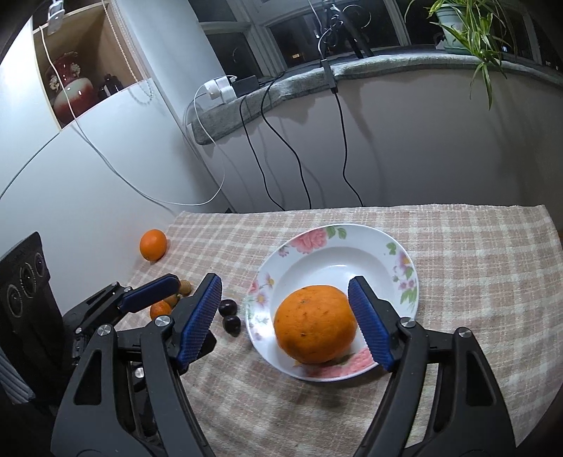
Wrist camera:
camera depth of the large orange at (314,323) ... 15 cm
the small orange fruit at (160,309) z distance from camera ... 27 cm
real distance the surface at (286,149) to the large orange at (314,323) ... 43 cm
extra camera distance the surface at (286,149) compared to the checked tabletop at (457,253) ... 31 cm
measured distance the checked tabletop at (457,253) to the small orange fruit at (160,309) ... 41 cm
camera proximity the surface at (449,336) vs the surface at (271,162) ... The surface at (449,336)
